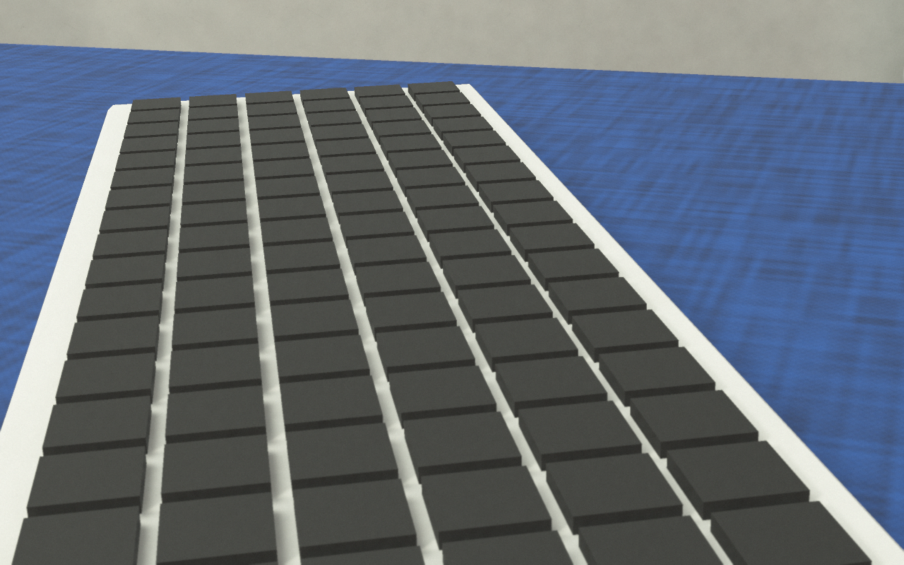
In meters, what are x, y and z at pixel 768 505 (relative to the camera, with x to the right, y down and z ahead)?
(0.045, 0.032, 0.188)

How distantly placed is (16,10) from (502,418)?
7.160 ft

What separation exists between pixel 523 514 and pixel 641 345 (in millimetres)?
65

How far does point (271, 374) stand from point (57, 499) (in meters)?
0.055

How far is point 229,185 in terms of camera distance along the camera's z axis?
346 millimetres

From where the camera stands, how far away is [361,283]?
27.3 cm

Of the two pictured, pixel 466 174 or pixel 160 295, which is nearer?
pixel 160 295

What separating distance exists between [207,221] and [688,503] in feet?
0.536

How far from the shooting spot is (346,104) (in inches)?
17.11

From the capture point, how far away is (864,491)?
22.1 centimetres

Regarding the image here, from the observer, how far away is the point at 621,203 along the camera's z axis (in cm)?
38.1

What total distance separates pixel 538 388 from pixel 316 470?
4.4cm

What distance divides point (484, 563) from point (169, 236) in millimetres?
168

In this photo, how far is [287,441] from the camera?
206mm

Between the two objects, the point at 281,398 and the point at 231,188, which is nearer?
the point at 281,398

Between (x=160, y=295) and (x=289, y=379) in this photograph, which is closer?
(x=289, y=379)

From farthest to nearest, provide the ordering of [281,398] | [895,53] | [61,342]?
[895,53], [61,342], [281,398]

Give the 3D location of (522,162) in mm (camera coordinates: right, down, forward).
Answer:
(19, -33, 361)

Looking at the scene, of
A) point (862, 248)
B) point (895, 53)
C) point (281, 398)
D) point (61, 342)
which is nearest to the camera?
point (281, 398)

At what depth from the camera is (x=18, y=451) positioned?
21.2 centimetres

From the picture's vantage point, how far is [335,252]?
11.52 inches

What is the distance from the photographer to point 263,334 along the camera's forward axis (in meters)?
0.256

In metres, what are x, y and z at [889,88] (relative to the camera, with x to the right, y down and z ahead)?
(0.172, -0.076, 0.517)
